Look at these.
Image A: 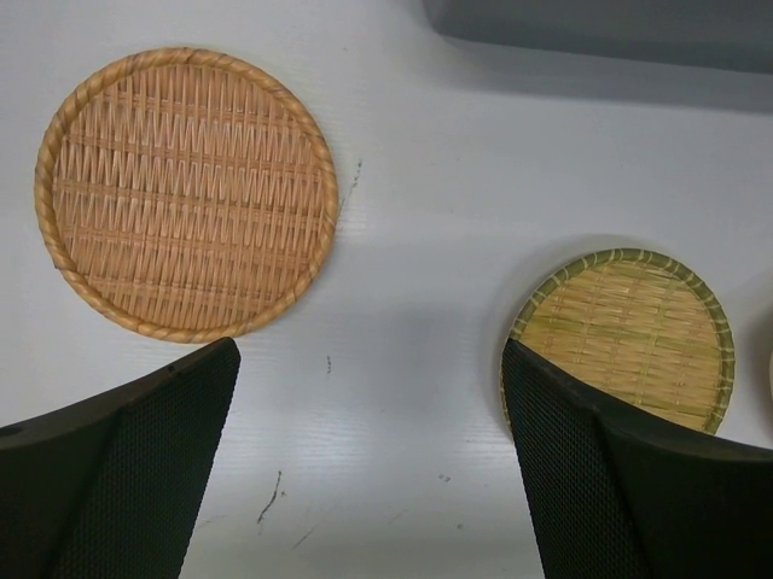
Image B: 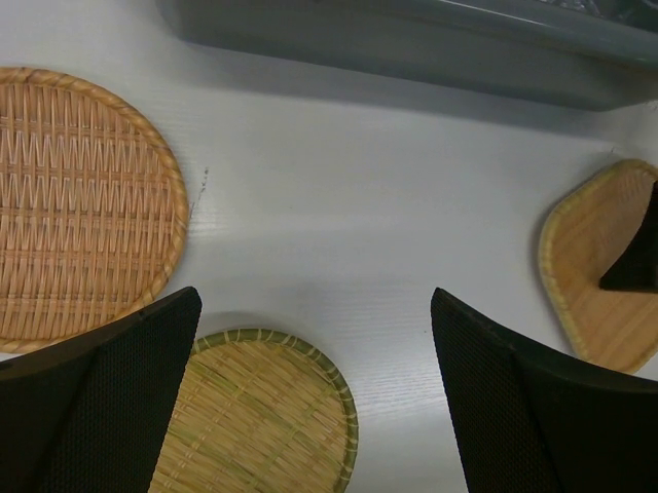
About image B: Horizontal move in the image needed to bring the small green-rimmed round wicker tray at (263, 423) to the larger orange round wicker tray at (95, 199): left.
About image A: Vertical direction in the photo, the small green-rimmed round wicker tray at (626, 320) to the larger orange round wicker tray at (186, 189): up.
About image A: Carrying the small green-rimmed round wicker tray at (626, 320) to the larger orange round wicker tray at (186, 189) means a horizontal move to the left in the frame.
